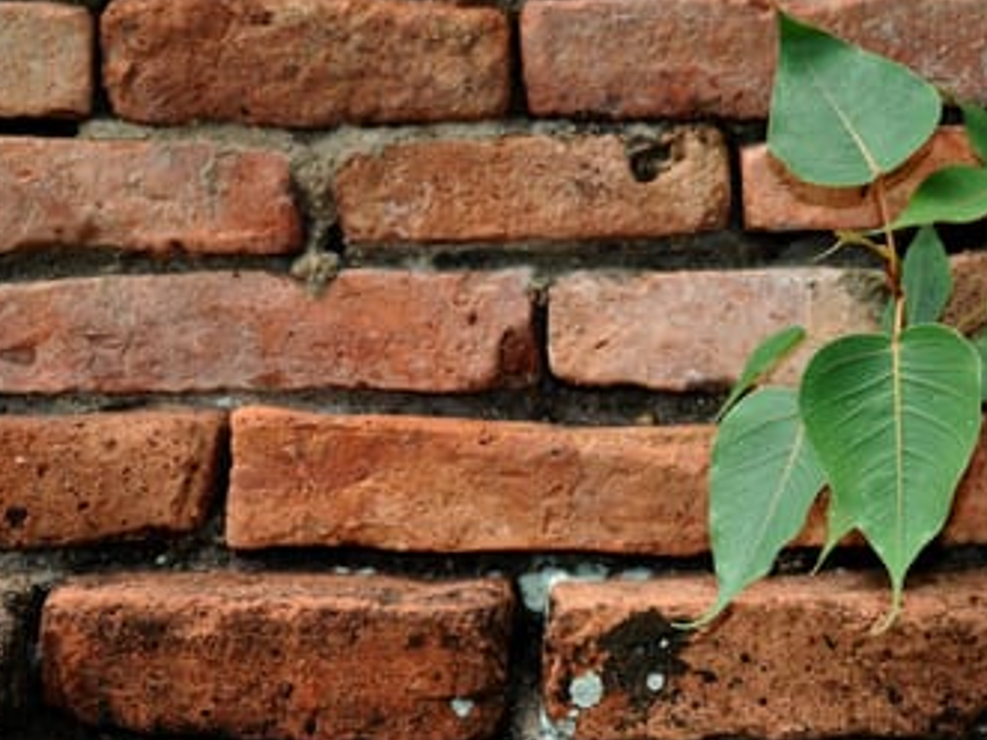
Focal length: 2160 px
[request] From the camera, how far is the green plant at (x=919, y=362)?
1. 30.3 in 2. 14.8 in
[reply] 1
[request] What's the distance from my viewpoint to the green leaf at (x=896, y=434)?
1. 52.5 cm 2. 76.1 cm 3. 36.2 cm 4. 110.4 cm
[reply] 2
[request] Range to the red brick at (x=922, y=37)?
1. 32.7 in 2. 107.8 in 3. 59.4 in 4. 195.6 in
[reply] 1
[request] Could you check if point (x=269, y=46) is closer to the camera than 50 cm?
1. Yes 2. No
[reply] 2
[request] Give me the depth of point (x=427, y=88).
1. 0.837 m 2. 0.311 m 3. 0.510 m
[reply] 1
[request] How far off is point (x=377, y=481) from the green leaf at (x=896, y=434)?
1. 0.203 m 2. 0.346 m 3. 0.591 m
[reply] 1
